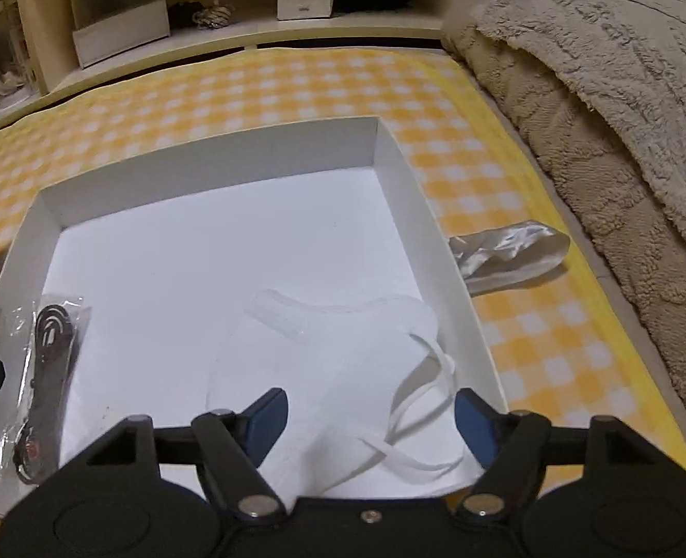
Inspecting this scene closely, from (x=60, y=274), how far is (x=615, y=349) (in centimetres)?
44.9

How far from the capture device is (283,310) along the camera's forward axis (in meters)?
0.238

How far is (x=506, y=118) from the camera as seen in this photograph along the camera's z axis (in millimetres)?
403

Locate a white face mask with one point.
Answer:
[335, 350]

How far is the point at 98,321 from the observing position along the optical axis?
9.39 inches

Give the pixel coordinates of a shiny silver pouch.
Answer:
(510,251)

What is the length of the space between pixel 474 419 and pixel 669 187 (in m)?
0.262

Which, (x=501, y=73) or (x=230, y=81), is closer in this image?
(x=501, y=73)

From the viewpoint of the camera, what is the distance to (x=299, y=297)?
0.250 metres

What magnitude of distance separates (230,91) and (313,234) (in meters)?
0.263

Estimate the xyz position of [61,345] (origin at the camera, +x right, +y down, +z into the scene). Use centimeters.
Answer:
(-20.1, 4.3, 21.5)

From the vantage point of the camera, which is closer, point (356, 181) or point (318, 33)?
point (356, 181)

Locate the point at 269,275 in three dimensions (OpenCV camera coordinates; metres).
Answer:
(-0.050, -0.003, 0.262)

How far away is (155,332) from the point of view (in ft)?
0.768

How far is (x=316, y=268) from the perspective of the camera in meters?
0.264

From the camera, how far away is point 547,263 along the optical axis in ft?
0.856

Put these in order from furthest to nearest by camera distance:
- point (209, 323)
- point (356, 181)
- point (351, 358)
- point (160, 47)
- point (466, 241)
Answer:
point (160, 47), point (356, 181), point (466, 241), point (209, 323), point (351, 358)

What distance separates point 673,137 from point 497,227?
175mm

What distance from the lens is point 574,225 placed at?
31.3 cm
